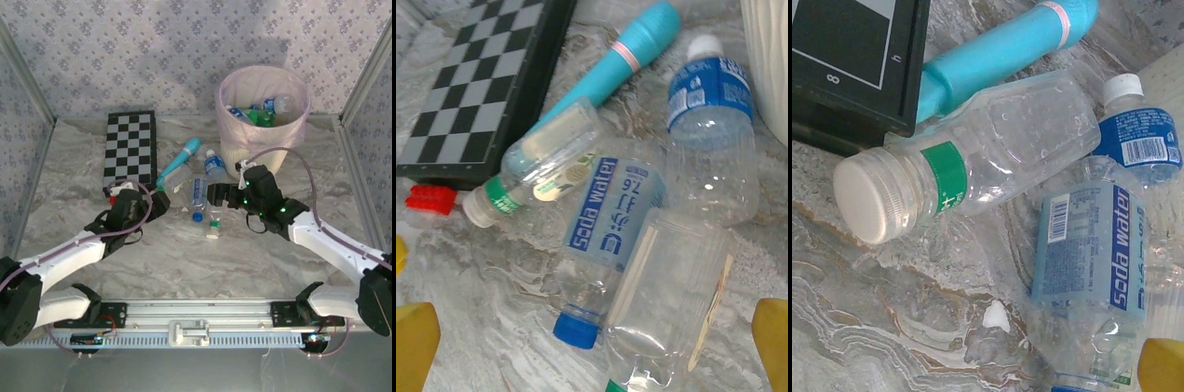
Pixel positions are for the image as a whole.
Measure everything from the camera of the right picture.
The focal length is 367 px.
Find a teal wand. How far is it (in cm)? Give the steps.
Position in the image: (1009, 51)
Endpoints: (990, 30), (1013, 72)
Apparent size = sqrt((1013 - 990)^2 + (72 - 30)^2) = 48 px
Physical size ≈ 3.1 cm
Depth = focal length * physical size / apparent size = 367 * 3.1 / 48 = 23.7 cm
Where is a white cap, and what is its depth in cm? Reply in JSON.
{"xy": [1123, 87], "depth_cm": 29.8}
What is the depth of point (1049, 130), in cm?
19.8
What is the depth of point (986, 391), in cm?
20.5
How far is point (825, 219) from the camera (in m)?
0.176
